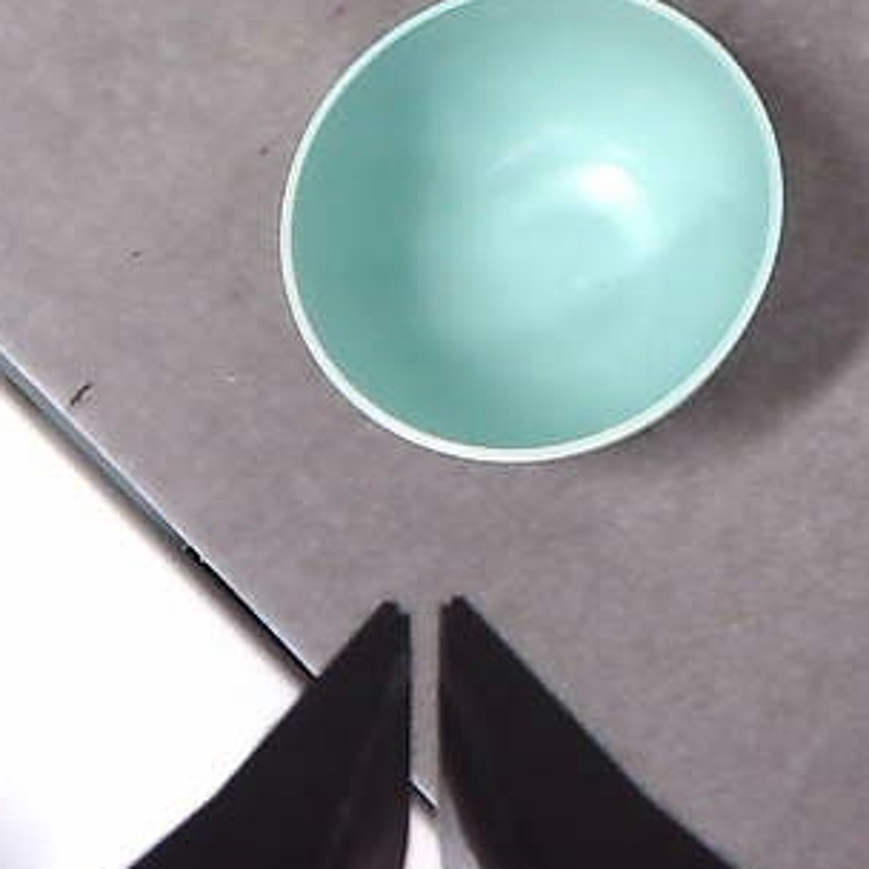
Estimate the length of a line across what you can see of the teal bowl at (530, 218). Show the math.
True span ≈ 12.2 cm
Edge pixels: (284, 221), (778, 221)
Span in pixels = 778 − 284 = 494 px
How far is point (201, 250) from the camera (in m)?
0.390
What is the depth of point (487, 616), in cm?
33.7
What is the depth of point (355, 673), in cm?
10.4
